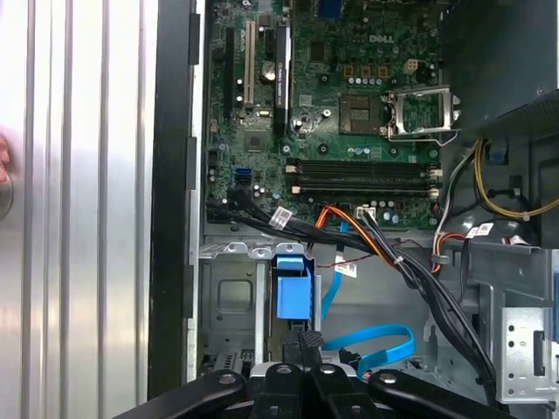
**Question:** Less than 100 mm from the camera: is that where the disk at pixel x=293, y=292 is?
**Answer:** no

**Question:** Distance from camera to the spot at pixel x=539, y=362: does it exceed 160 mm?
**Answer:** yes

**Question:** Tell me how far it is between the disk at pixel x=293, y=292 and the spot at pixel x=148, y=182. In millimeters, please.
**Answer:** 231 mm

**Question:** What's the z-distance of the spot at pixel x=148, y=182 from the camera (millimeters)?
**Answer:** 374 mm

